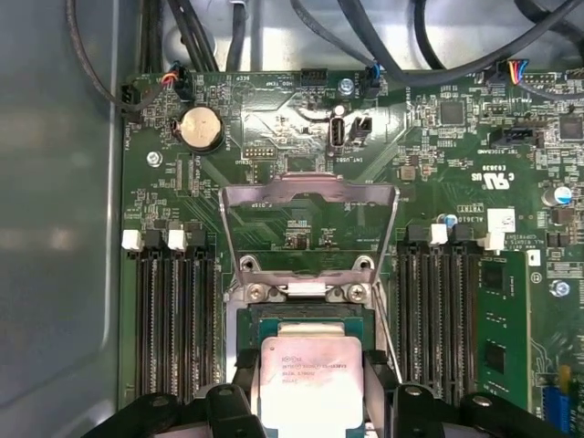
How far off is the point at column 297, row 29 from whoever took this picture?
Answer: around 19.4 centimeters
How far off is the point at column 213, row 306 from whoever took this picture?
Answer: around 17.2 centimeters
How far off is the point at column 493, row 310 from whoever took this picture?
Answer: around 15.3 centimeters
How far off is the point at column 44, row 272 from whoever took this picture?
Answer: around 12.7 centimeters
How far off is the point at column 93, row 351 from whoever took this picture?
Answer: around 15.7 centimeters
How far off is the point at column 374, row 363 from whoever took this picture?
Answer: around 13.7 centimeters
